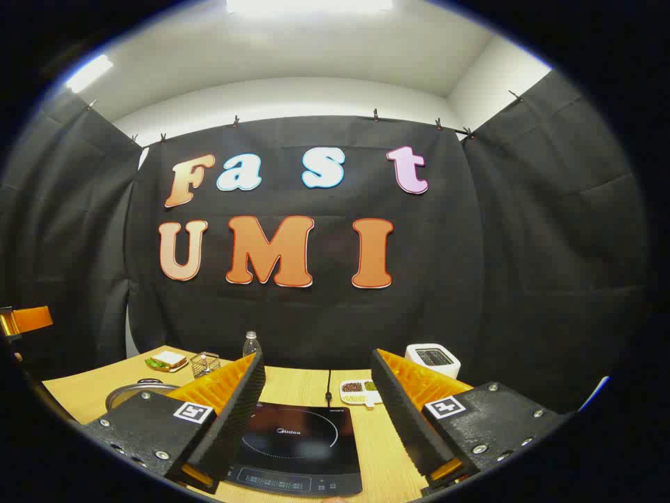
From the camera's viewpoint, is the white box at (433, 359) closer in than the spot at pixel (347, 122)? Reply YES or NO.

YES

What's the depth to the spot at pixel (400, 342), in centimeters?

approximately 82.7 centimeters

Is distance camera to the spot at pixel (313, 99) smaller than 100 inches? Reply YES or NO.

YES

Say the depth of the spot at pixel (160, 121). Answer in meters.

approximately 1.135 meters

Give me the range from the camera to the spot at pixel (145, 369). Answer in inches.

approximately 18.4 inches

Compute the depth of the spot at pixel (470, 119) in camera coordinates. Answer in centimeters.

approximately 108.8 centimeters

